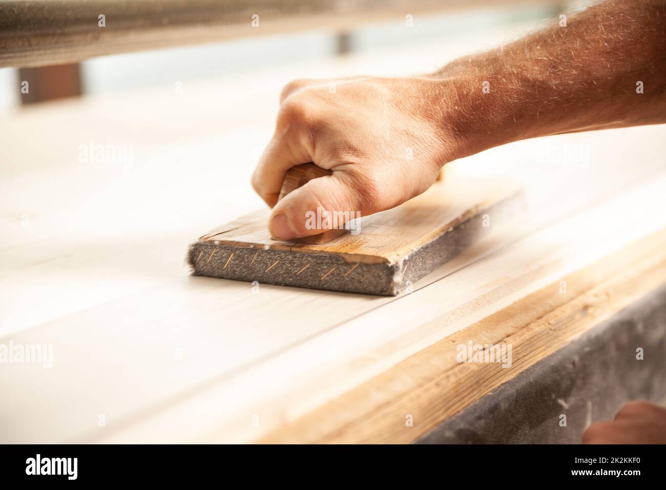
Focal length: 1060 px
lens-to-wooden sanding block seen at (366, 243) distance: 0.59 meters.
